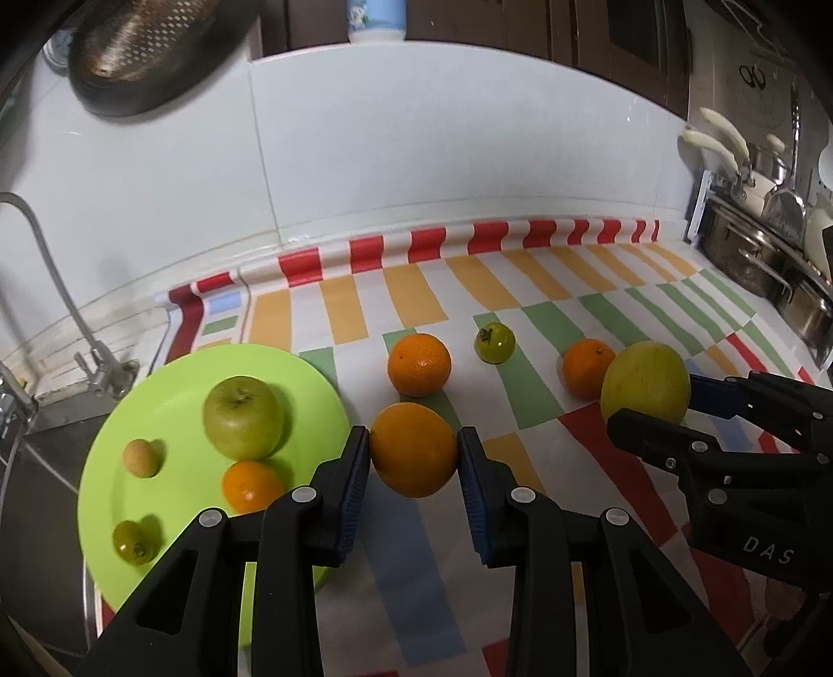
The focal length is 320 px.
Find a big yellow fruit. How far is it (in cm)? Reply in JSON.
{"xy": [412, 442], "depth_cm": 10.8}
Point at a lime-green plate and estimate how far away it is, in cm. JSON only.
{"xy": [163, 412], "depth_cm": 18.9}
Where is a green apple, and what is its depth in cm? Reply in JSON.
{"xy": [241, 410], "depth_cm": 14.8}
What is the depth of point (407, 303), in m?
0.29
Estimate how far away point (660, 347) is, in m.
0.12
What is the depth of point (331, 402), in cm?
18.5
